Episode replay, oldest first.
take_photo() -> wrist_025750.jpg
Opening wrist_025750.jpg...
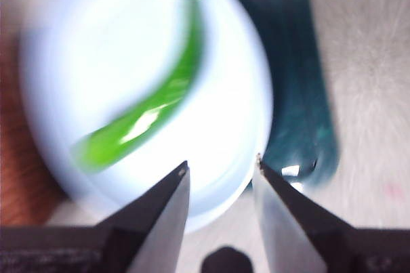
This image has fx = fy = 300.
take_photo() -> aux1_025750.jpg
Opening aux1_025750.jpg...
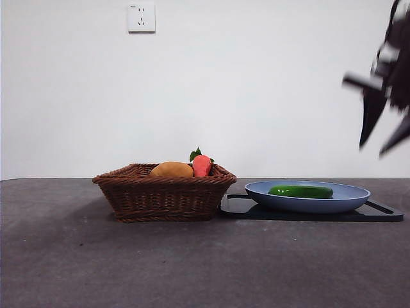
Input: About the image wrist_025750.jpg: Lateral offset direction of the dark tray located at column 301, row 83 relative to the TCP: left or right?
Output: right
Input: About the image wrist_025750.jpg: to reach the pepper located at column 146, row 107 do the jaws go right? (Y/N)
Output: N
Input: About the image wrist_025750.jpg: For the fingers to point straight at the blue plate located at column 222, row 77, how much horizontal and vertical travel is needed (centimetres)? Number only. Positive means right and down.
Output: [0.0, -1.6]
